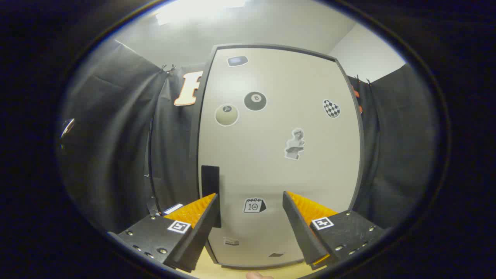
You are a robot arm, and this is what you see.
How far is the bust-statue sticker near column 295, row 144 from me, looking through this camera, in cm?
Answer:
Around 18.0 cm.
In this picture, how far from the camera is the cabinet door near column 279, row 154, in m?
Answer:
Approximately 0.179 m.
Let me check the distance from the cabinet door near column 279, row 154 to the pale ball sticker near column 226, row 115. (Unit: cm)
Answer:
roughly 10.3 cm
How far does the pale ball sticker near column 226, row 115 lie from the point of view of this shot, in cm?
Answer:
About 18.5 cm.
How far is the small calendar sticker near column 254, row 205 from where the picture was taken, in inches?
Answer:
It's about 6.8 in away.
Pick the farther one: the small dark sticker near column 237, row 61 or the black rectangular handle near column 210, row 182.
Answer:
My answer is the small dark sticker.
